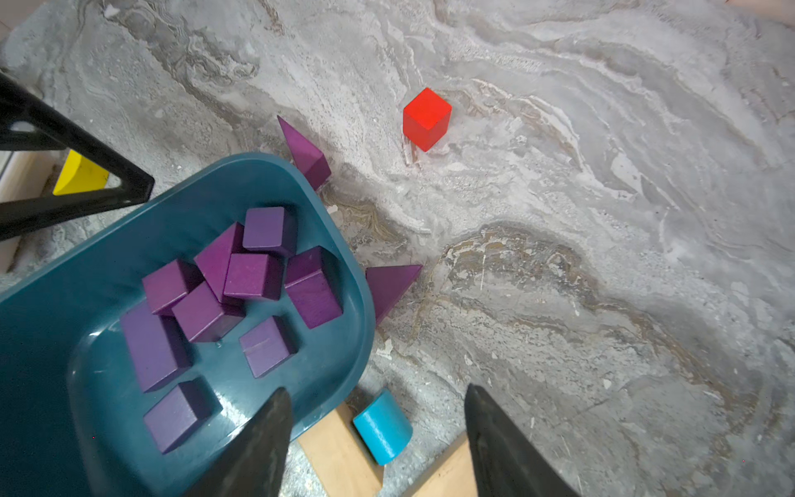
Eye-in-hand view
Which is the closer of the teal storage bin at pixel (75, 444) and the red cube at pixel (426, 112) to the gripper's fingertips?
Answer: red cube
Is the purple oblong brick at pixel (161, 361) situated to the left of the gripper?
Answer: Yes.
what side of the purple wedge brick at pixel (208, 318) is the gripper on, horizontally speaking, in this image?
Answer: right
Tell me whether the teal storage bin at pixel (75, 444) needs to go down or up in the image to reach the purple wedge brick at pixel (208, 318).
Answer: up
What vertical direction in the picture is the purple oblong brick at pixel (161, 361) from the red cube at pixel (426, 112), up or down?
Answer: down
